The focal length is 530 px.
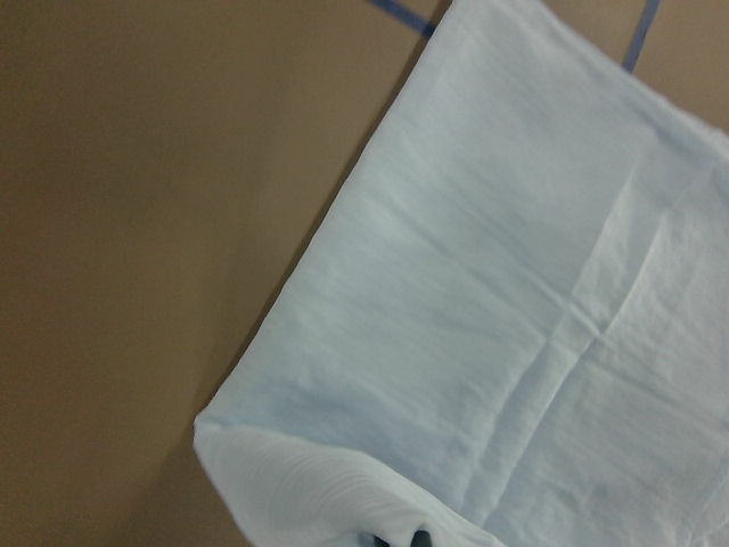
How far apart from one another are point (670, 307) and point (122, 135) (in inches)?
15.02

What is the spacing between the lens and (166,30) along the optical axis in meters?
0.313

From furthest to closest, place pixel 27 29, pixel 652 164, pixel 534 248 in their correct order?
pixel 652 164, pixel 534 248, pixel 27 29

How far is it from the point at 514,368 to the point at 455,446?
0.210 ft

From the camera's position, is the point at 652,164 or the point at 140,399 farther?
the point at 652,164

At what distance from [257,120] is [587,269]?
0.793ft

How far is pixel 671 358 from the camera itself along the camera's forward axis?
14.99 inches

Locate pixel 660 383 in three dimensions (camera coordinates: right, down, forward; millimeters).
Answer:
(210, 76, 378)

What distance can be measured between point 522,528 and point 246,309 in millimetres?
230

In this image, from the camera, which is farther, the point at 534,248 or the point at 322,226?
the point at 534,248

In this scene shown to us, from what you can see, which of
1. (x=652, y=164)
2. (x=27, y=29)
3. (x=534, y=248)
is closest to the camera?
(x=27, y=29)

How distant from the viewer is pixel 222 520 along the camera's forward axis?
308 millimetres

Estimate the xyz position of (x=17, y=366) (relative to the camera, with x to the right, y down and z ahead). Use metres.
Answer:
(-0.189, 0.049, 0.288)

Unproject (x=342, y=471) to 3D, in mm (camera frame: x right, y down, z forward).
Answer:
(-8, 71, 195)

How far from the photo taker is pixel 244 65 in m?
0.322

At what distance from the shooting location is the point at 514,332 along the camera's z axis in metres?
0.353

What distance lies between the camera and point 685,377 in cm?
38.3

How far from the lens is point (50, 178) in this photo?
29.6cm

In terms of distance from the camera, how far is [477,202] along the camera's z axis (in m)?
0.353

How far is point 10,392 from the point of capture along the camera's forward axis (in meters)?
0.286

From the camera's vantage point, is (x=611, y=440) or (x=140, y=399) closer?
(x=140, y=399)

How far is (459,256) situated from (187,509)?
22.4 centimetres
